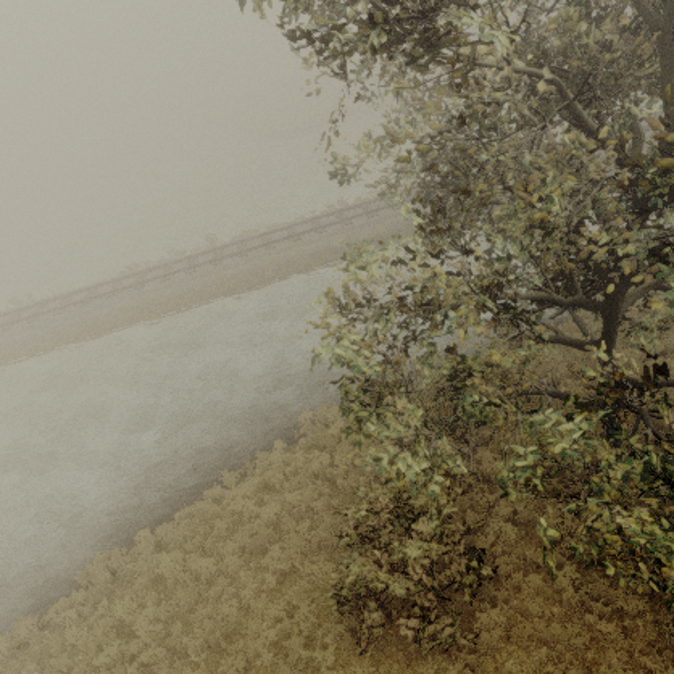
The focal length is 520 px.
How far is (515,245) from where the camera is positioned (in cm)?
854

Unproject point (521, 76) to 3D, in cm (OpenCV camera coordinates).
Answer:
(238, -331, 689)

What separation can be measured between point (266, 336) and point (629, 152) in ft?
49.2

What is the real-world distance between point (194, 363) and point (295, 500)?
9.83m

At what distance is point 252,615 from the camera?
11057 millimetres

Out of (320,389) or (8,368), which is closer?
(320,389)

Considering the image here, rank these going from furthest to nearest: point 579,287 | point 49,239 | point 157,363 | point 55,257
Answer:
point 49,239, point 55,257, point 157,363, point 579,287

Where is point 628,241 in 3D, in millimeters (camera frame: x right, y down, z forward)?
(4850, -1570, 8707)

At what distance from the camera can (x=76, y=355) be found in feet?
80.5

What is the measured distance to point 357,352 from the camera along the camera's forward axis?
8.63 m

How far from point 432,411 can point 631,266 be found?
530 centimetres

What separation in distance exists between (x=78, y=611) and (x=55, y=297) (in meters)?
20.5

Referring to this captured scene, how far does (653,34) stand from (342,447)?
10.7m

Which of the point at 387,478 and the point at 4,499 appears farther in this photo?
the point at 4,499

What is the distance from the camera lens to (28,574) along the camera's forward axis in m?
13.7

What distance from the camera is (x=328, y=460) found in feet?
45.1

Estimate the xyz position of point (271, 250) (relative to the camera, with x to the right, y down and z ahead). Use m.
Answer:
(-3.36, -4.38, 27.17)

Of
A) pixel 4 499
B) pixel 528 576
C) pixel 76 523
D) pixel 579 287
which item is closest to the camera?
pixel 579 287

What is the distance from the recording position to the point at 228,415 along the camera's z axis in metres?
17.6

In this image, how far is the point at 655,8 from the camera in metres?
7.81

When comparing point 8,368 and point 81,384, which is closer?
point 81,384
